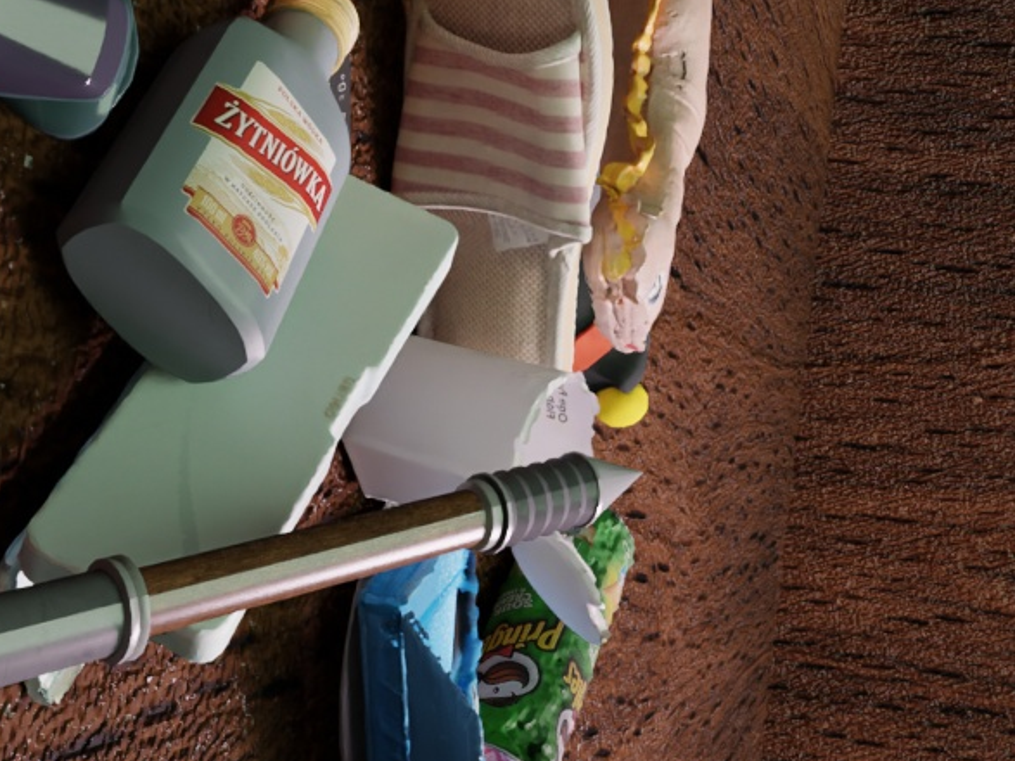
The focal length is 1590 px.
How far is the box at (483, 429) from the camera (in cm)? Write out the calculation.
Endpoints: (342, 442), (606, 617)
True span ≈ 13.8 cm
Span in pixels = sqrt((606 - 342)^2 + (617 - 442)^2) = 317 px
Distance from the camera = focal length * true span / span in pixels = 1590 * 13.8 / 317 = 69.2 cm
